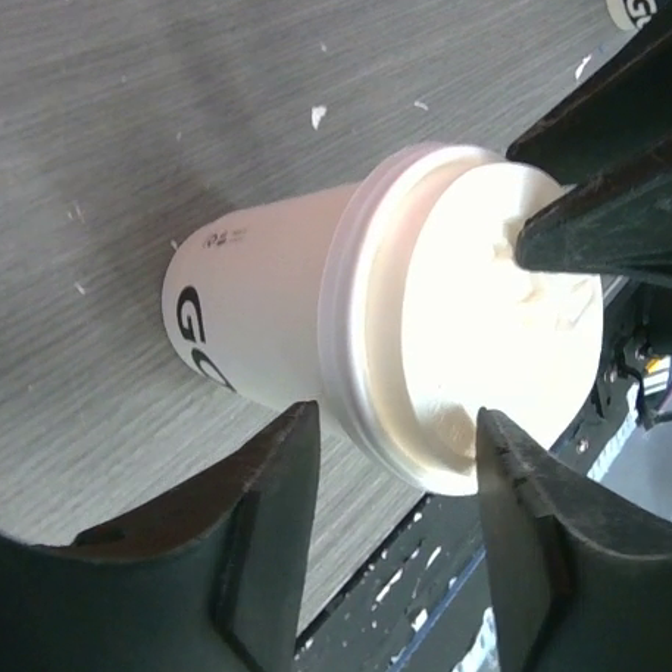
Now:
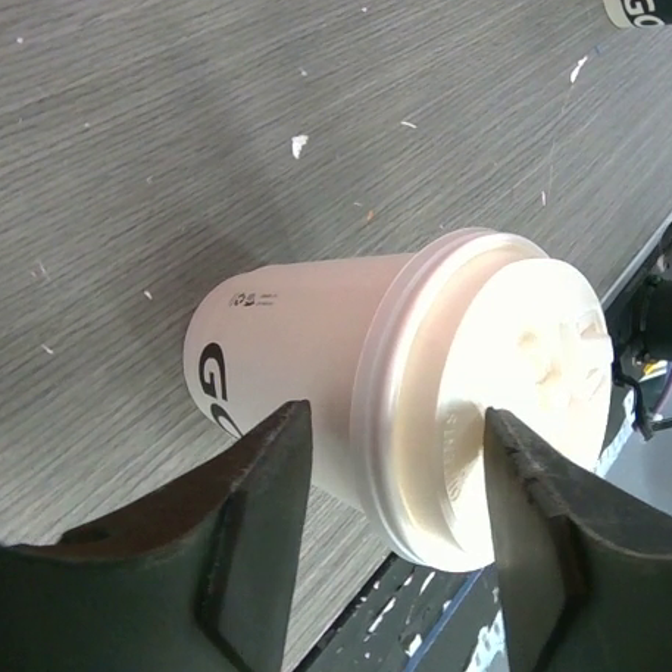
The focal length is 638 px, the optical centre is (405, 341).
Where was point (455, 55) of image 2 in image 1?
[465, 43]
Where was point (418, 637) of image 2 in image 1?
[424, 612]
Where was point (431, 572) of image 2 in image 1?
[437, 545]
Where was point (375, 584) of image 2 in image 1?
[383, 553]
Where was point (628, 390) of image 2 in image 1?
[632, 382]
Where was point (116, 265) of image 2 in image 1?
[146, 214]
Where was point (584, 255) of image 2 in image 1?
hidden
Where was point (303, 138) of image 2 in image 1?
[322, 110]
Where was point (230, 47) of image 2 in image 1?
[256, 18]
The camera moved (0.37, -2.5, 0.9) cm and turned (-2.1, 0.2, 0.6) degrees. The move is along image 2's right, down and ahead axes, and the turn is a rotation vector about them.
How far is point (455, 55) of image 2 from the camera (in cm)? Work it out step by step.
In image 1: (465, 43)
Lens distortion: small
Without the rotation = (465, 43) rotated by (2.1, -0.2, -0.6) degrees = (461, 13)
Disparity in y = 13 − 55 = -42 px
Pixels from centre = 13 − 341 = -328 px
Depth = (focal length × move down − pixels from centre × move ahead) / disparity = (638 × (-2.5) − (-328) × 0.9) / (-42) = (-1595 − (-295.2)) / (-42) = -1299.8 / (-42) = 30.9 cm
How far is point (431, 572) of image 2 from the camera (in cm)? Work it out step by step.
In image 1: (437, 545)
Lens distortion: small
Without the rotation = (437, 545) rotated by (2.1, -0.2, -0.6) degrees = (436, 519)
Disparity in y = 519 − 572 = -53 px
Pixels from centre = 519 − 341 = 178 px
Depth = (focal length × move down − pixels from centre × move ahead) / disparity = (638 × (-2.5) − 178 × 0.9) / (-53) = (-1595 − 160.2) / (-53) = -1755.2 / (-53) = 33.1 cm
